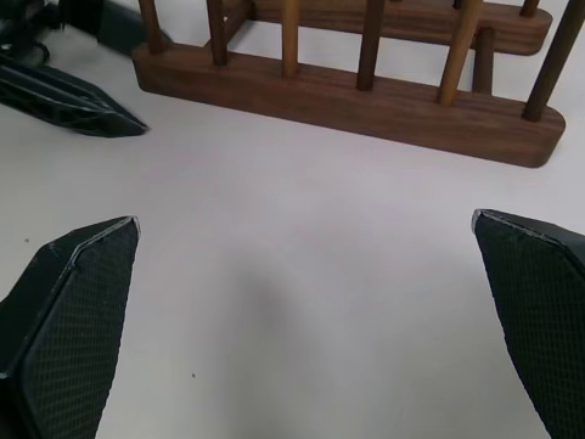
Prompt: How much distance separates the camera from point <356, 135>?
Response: Approximately 23 cm.

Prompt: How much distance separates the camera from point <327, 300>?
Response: Approximately 17 cm.

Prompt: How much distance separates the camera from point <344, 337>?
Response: Approximately 17 cm.

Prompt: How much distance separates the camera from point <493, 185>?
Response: Approximately 21 cm.

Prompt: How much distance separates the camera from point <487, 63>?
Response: Approximately 25 cm.

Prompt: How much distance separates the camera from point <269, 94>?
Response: Approximately 24 cm.

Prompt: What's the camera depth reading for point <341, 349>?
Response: Approximately 16 cm.

